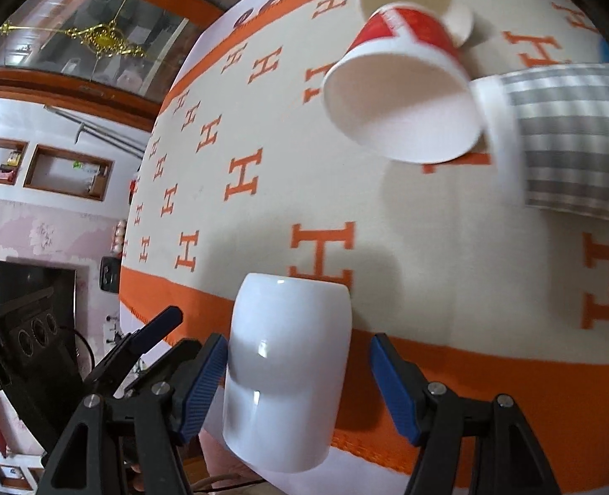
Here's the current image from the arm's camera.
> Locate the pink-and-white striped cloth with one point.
Not in view
> Say the depth of the glossy white ceramic cup located at (x=286, y=371).
Roughly 8.9 cm
> Report the point-to-point distance between the point at (x=367, y=180) and the point at (x=121, y=283).
Roughly 56.3 cm
> Find the distance between the point at (x=353, y=465) and the camera.
Roughly 11.0 cm
